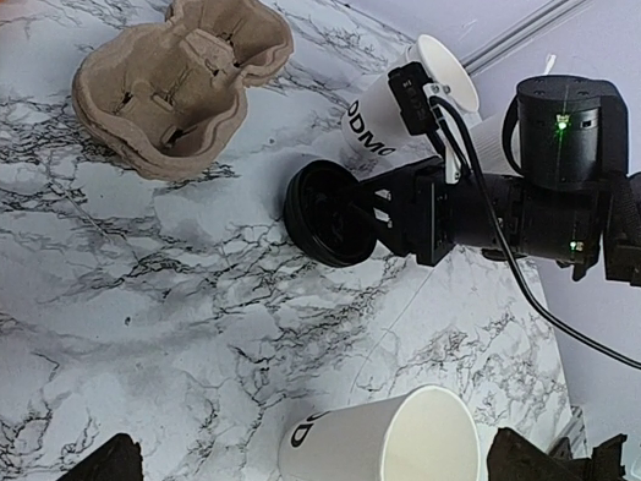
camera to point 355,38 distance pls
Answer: Approx. 53.0 centimetres
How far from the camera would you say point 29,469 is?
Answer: Approx. 15.8 centimetres
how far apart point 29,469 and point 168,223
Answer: Approx. 17.9 centimetres
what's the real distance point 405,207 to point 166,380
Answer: Approx. 19.8 centimetres
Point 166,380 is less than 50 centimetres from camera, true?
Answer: Yes
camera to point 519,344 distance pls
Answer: Approx. 52.4 centimetres
